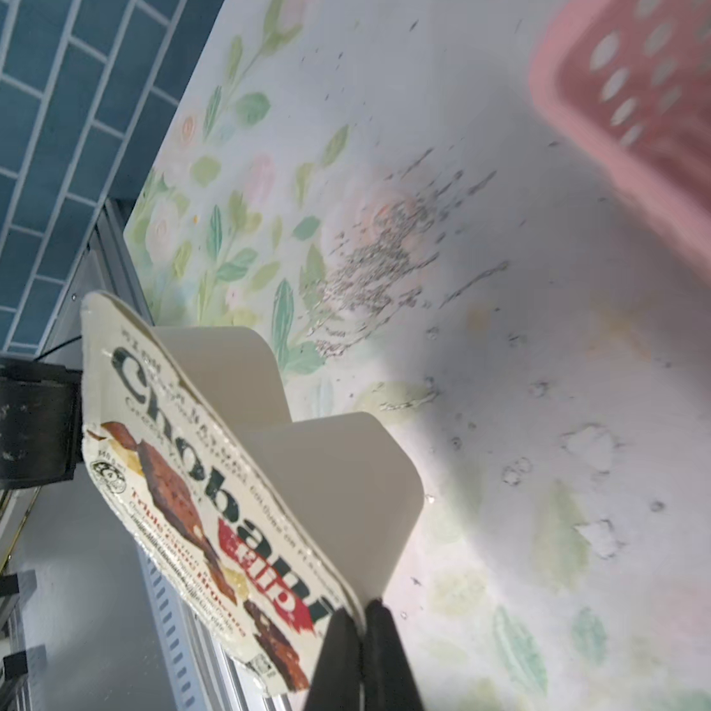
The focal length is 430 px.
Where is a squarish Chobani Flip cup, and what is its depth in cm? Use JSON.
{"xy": [270, 510], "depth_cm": 9.6}
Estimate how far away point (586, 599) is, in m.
0.180
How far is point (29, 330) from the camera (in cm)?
61.8
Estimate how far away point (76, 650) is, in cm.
49.5
